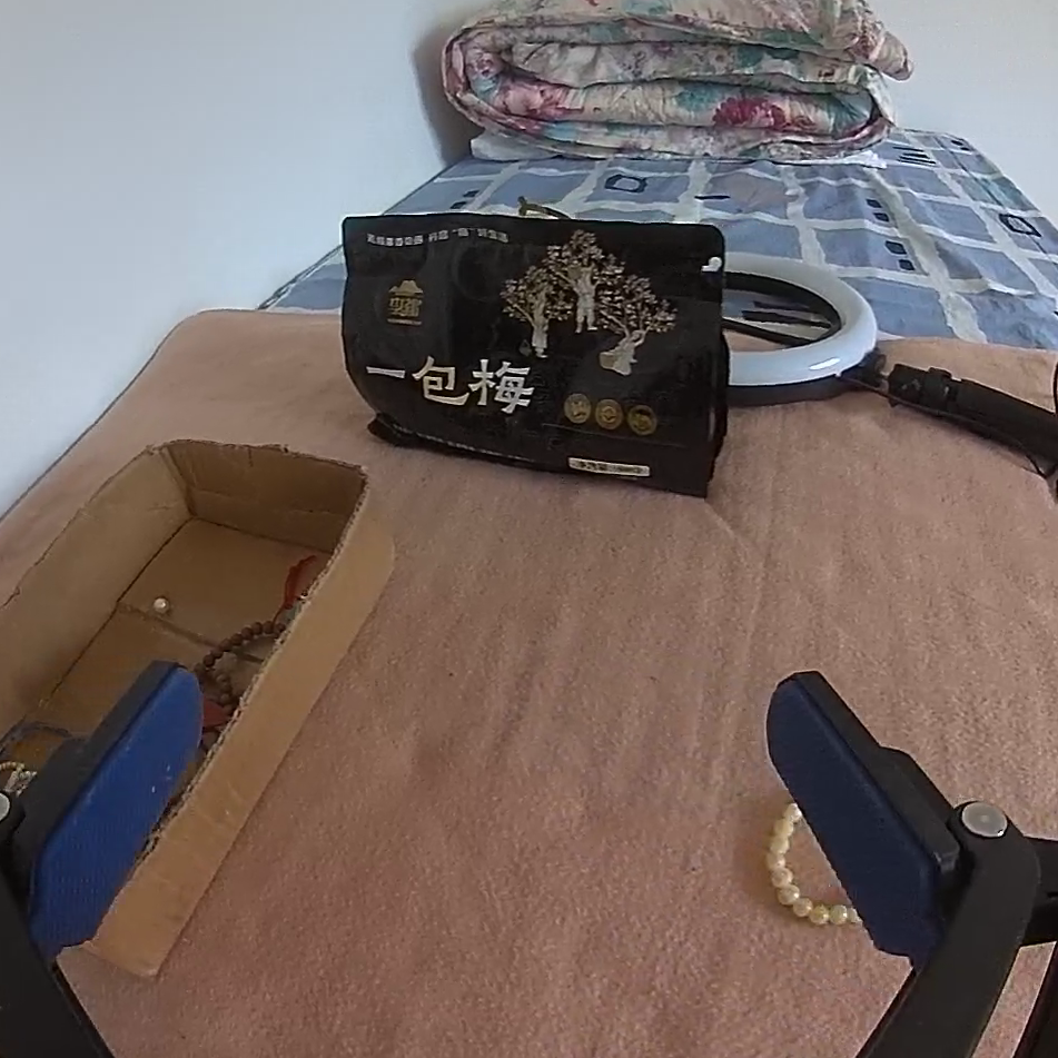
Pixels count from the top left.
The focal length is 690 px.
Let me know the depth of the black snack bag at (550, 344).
Around 38.0 cm.

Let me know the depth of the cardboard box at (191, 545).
Around 40.0 cm.

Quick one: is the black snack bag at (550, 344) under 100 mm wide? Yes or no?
No.

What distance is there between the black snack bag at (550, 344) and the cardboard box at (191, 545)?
Around 24.9 cm.

